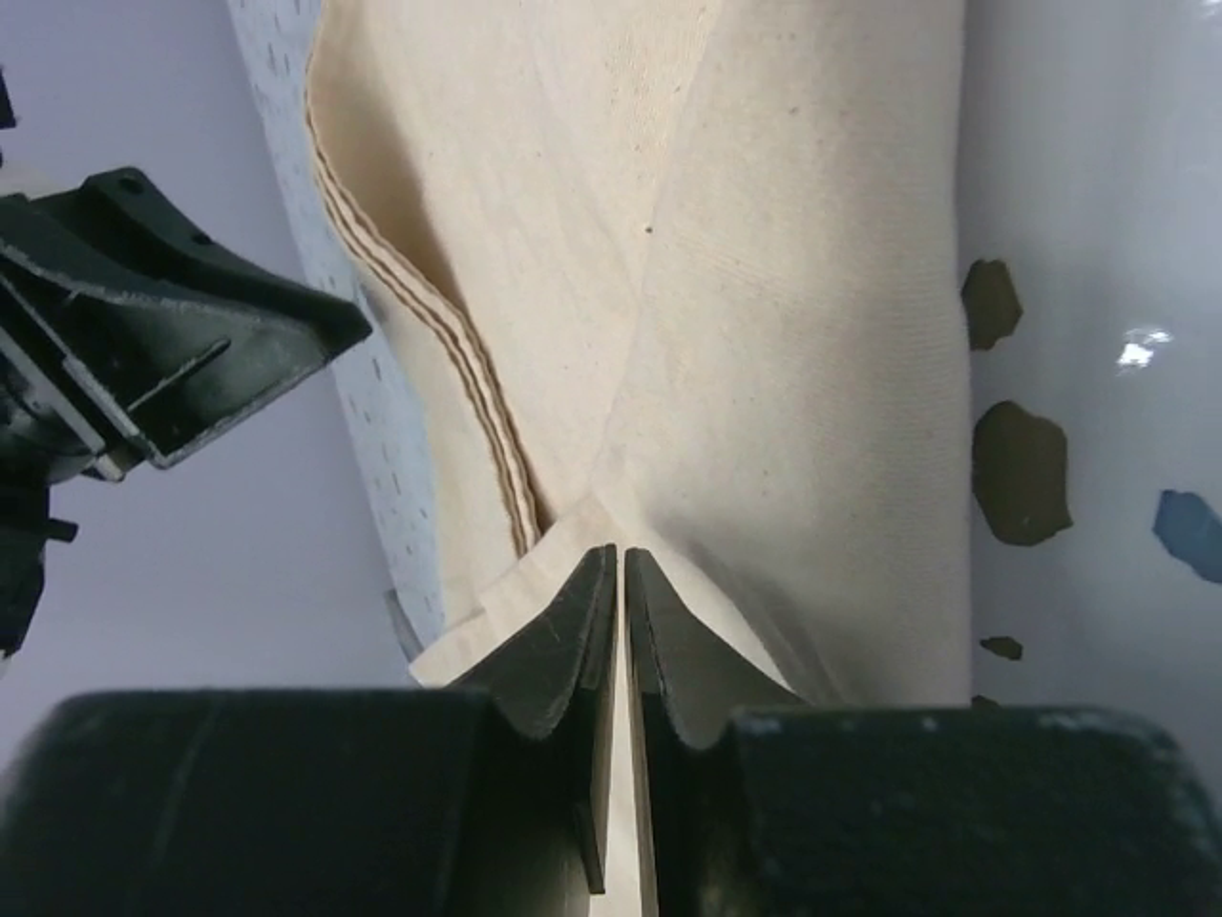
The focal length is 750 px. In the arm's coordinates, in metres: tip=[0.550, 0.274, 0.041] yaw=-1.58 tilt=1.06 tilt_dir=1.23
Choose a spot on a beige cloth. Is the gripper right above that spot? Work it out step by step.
Beige cloth: at (655, 335)
Going straight down, the gripper lands at: (696, 530)
Gap right in the picture ≈ -0.002 m
Gap up in the picture ≈ 0.045 m
Picture right, in the arm's axes = (cos(yaw), sin(yaw)) = (cos(-1.58), sin(-1.58)) = (-0.009, -1.000)
Picture up, in the arm's axes = (-sin(yaw), cos(yaw)) = (1.000, -0.009)
Move = gap right * picture right + gap up * picture up = -0.002 * (-0.009, -1.000) + 0.045 * (1.000, -0.009) = (0.045, 0.002) m
Goal = tip + move = (0.550, 0.274) + (0.045, 0.002) = (0.595, 0.276) m
Distance to move = sqrt(0.045^2 + 0.002^2) = 0.045 m
Lined up (within 0.02 m)? 0.045 >= 0.02, so no
